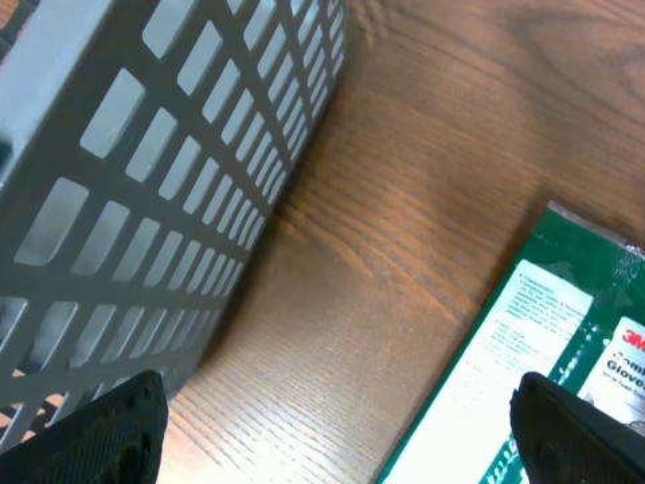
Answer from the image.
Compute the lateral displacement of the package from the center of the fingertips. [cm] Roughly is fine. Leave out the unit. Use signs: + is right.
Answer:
17
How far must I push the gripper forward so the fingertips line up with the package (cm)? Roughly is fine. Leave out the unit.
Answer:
16
